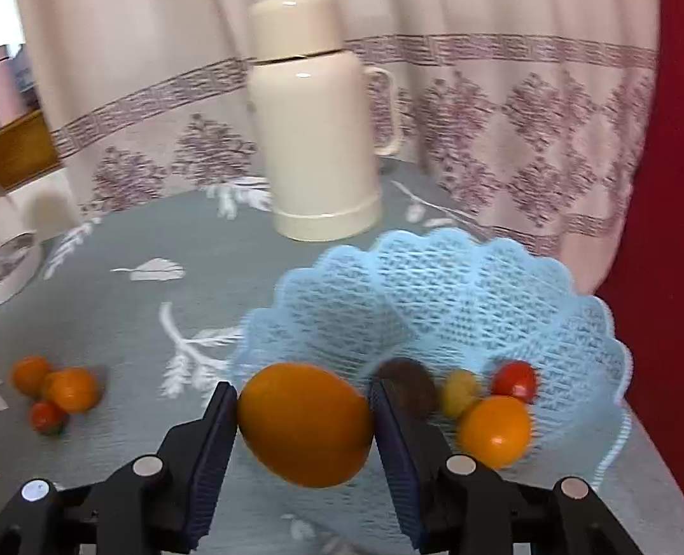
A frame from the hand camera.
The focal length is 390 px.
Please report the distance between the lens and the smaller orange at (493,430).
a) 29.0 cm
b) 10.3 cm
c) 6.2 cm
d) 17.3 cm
d
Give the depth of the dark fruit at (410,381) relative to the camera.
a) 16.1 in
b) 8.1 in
b
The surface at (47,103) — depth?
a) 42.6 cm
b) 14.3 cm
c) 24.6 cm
a
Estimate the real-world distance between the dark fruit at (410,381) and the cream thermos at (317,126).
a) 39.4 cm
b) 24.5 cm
b
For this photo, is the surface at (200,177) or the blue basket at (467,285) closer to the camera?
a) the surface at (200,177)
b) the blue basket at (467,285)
b
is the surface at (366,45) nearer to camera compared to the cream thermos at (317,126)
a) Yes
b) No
b
